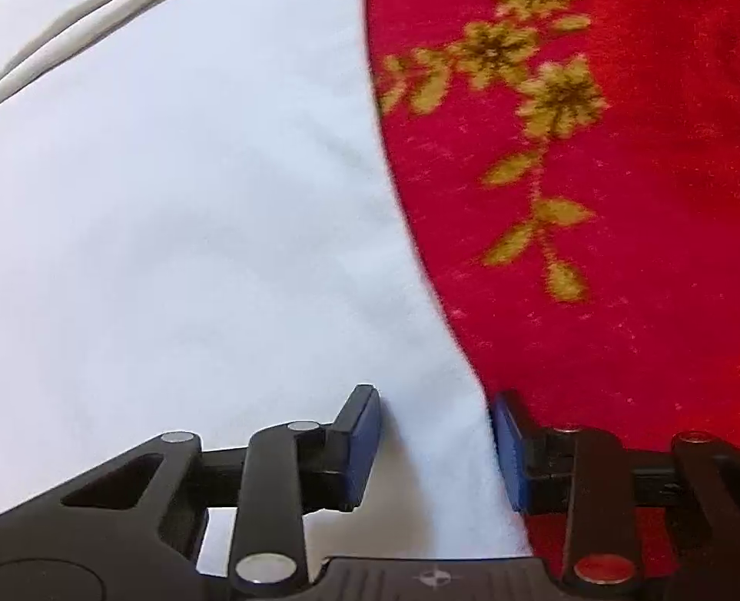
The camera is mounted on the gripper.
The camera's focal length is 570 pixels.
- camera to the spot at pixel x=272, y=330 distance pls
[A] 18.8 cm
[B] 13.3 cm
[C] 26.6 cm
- A
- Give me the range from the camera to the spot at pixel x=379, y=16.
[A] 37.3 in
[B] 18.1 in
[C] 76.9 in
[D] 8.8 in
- D
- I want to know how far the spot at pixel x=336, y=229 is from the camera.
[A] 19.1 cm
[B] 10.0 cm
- A
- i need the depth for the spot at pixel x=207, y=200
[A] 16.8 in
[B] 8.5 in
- B
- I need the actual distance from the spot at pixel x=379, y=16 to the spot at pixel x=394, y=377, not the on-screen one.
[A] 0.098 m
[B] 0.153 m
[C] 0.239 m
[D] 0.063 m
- B
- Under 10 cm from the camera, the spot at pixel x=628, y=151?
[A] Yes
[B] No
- B
